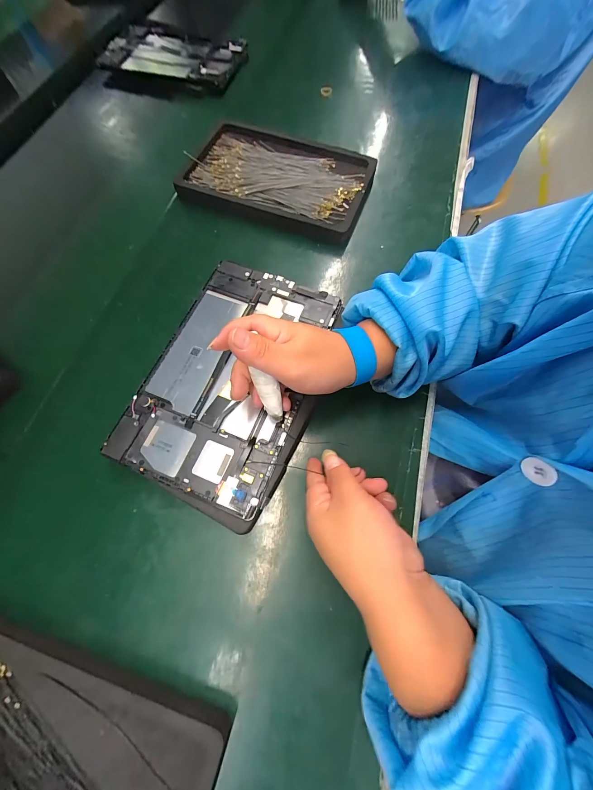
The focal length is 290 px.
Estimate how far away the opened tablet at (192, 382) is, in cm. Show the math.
Opposite edges: (295, 282), (172, 493)
True span ≈ 24.1 cm
Apparent span = √((295 - 172)² + (493 - 282)²) = 244 px
Depth = focal length × true span / apparent span = 290 × 24.1 / 244 = 28.6 cm
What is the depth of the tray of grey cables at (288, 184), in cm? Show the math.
Opposite edges: (194, 158), (363, 208)
True span ≈ 25.1 cm
Apparent span = √((363 - 194)² + (208 - 158)²) = 176 px
Depth = focal length × true span / apparent span = 290 × 25.1 / 176 = 41.4 cm
